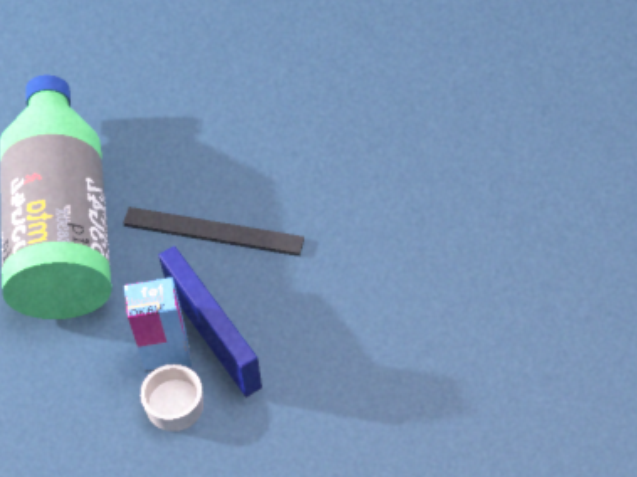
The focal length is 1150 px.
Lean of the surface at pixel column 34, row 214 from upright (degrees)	80°
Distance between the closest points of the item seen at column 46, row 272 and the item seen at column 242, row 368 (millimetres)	32 mm
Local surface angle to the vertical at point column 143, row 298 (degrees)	90°
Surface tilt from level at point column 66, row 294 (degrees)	90°
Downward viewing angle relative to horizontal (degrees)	56°
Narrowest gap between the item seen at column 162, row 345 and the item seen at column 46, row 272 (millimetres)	31 mm
